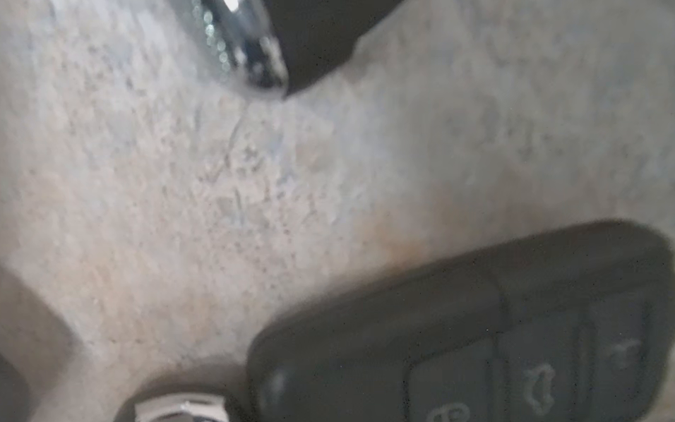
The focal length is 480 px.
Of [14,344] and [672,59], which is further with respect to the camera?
[672,59]

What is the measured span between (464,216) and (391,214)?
1.3 cm

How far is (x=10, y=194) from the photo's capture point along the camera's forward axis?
65 millimetres

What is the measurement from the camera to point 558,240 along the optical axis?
0.091 metres

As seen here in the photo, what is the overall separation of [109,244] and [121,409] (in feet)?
0.086

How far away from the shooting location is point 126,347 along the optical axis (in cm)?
7.5

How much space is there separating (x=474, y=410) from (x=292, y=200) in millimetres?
41

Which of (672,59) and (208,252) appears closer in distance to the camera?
(208,252)

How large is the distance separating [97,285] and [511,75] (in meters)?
0.075

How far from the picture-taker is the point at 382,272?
0.297 feet

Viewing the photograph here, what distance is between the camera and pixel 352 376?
0.070m

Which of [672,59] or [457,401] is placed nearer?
[457,401]

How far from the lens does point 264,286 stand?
8.3cm

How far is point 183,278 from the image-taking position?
0.253ft

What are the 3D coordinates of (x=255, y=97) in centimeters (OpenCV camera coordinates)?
(-1.3, -1.6, 7.8)

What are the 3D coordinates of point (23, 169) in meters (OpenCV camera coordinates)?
(-0.048, -0.007, 0.066)

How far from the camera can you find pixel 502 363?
7.9 centimetres

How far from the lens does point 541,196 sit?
3.90 inches

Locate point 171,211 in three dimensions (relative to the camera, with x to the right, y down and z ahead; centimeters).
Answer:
(-2.7, 0.0, 7.5)

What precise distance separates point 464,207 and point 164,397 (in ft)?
0.196
